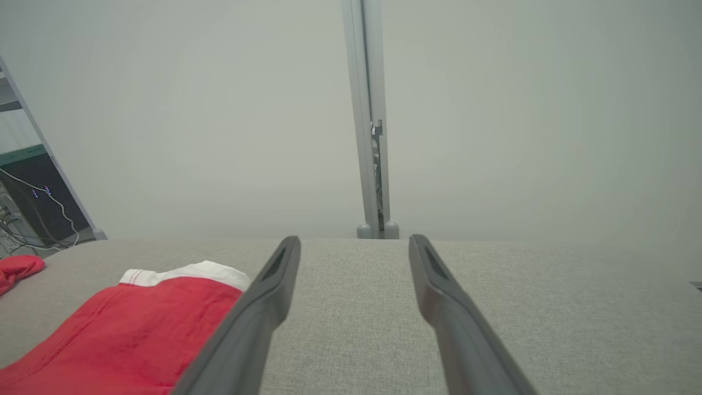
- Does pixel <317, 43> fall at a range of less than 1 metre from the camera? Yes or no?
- yes
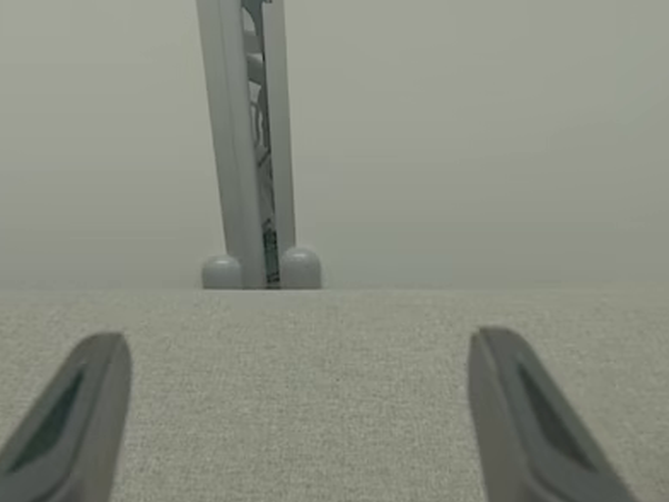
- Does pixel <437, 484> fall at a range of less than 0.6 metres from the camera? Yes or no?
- yes
